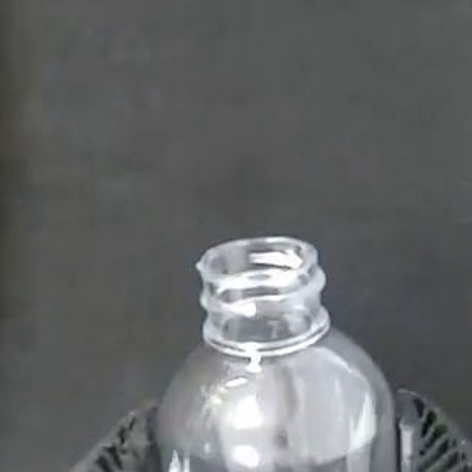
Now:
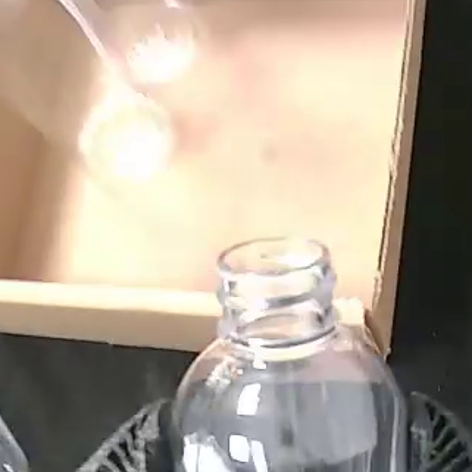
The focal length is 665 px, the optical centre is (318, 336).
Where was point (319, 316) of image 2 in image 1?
moved
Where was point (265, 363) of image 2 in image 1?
moved
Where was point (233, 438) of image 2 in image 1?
moved
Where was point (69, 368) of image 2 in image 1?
out of view
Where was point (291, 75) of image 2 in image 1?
out of view
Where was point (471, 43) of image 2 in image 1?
out of view
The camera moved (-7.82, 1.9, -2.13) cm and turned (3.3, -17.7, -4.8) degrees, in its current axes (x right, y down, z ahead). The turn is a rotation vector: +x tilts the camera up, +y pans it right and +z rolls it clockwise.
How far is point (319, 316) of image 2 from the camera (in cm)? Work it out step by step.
Same point in image 1: it moved, so can't triangulate
Depth by eye: about 11.2 cm
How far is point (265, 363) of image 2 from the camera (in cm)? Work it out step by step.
Same point in image 1: it moved, so can't triangulate
Depth by eye: about 11.0 cm
